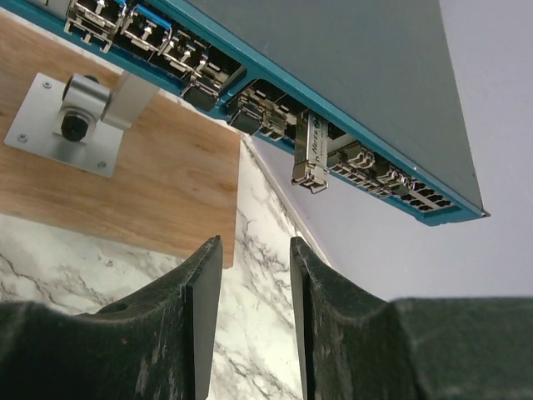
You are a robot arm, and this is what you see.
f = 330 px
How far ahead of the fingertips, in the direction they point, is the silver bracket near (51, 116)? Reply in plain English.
Along where the gripper points, the separation between its tips and the silver bracket near (51, 116) is 215 mm.
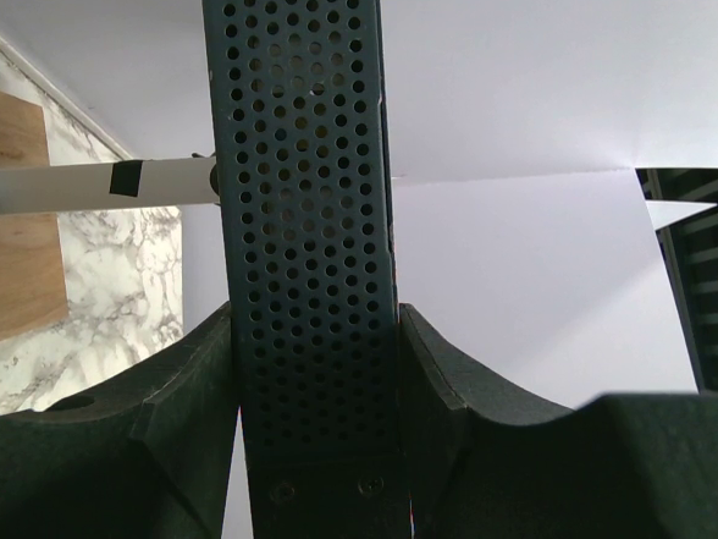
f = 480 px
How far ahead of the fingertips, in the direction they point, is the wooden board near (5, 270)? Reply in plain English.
Along where the gripper points, the separation between its tips and the wooden board near (5, 270) is 173 mm.
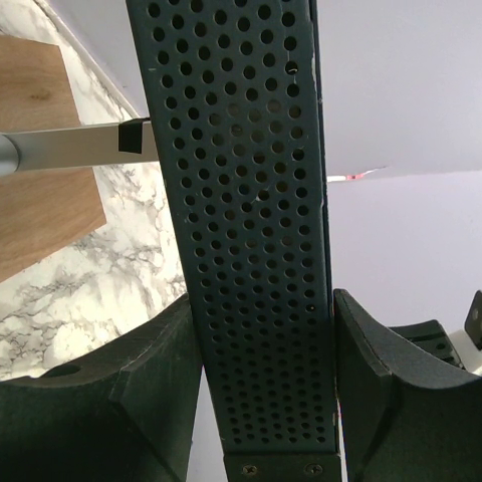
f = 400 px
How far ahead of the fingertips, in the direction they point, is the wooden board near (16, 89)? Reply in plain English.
Along where the gripper points, the separation between its tips and the wooden board near (16, 89) is 294 mm.
